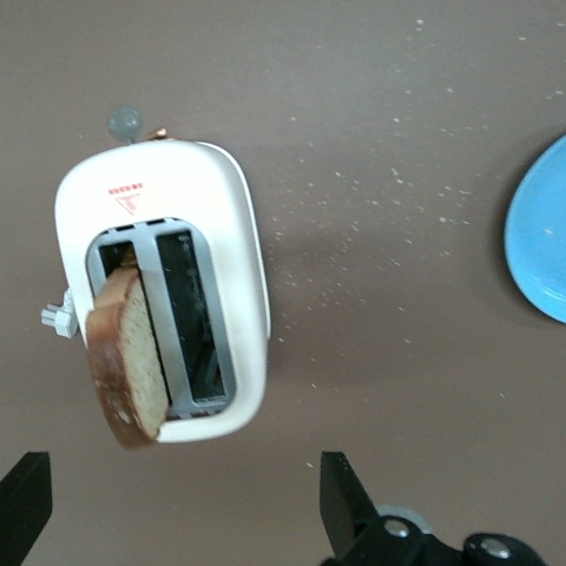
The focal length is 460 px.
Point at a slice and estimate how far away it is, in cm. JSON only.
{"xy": [124, 362], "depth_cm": 25.8}
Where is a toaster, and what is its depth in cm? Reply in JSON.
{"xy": [169, 201], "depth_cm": 29.9}
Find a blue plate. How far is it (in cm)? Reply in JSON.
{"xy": [548, 212], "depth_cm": 42.1}
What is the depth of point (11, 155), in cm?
46.6
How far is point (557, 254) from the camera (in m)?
0.43
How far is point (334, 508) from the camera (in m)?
0.13
